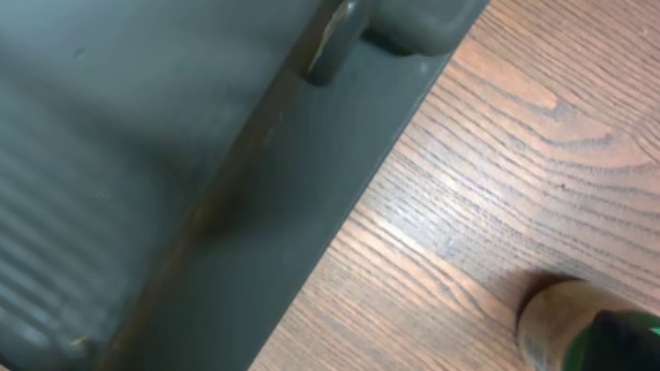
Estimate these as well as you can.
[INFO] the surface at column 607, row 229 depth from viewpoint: 34.7 centimeters.
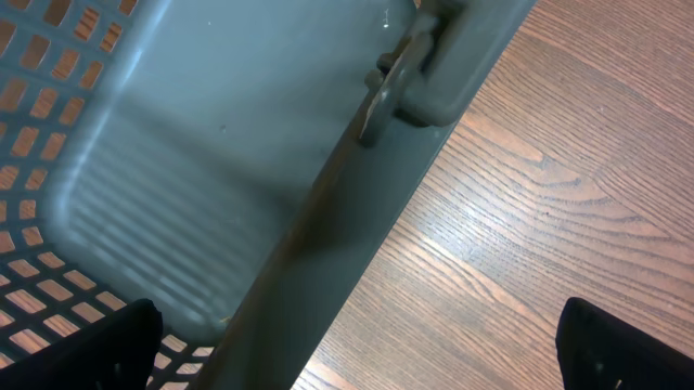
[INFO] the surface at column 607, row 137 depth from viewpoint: 31.4 centimeters.
